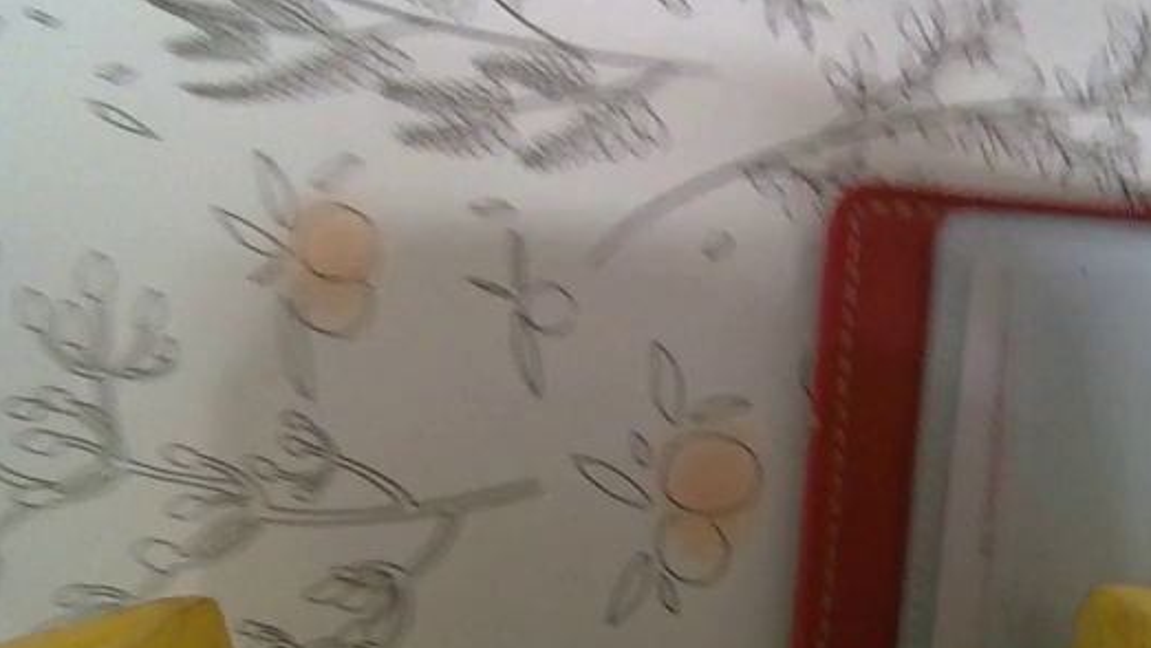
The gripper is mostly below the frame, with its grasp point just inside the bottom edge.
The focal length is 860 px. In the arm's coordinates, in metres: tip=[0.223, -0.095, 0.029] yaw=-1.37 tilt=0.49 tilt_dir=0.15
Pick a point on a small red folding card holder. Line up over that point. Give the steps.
Small red folding card holder: pixel (863, 514)
Going straight down, the gripper lands at: (650, 583)
Error right in the image ≈ 0.028 m
Error up in the image ≈ 0.010 m
Image right, in the arm's axes = (cos(yaw), sin(yaw)) = (cos(-1.37), sin(-1.37)) = (0.199, -0.980)
Image up, in the arm's axes = (-sin(yaw), cos(yaw)) = (0.980, 0.199)
Move = error right · image right + error up · image up = 0.028 · (0.199, -0.980) + 0.010 · (0.980, 0.199) = (0.015, -0.025) m
New position = tip + move = (0.223, -0.095) + (0.015, -0.025) = (0.238, -0.120) m
Length of the move = √(0.015² + (-0.025)²) = 0.029 m
Lined up to begin with (within 0.02 m)? 0.029 ≥ 0.02, so no
